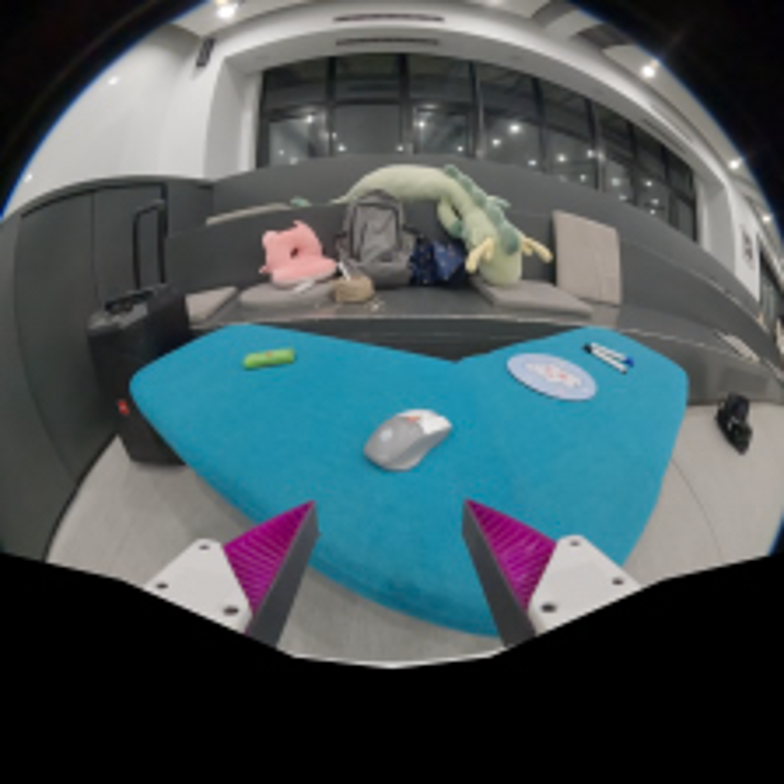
The small grey mouse near (404, 439) and the green dinosaur near (495, 250) sit about 100.3 centimeters from each other.
The real-world width of the small grey mouse near (404, 439) is close to 5.7 centimeters.
The distance from the camera to the green dinosaur near (495, 250) is 106.6 centimeters.
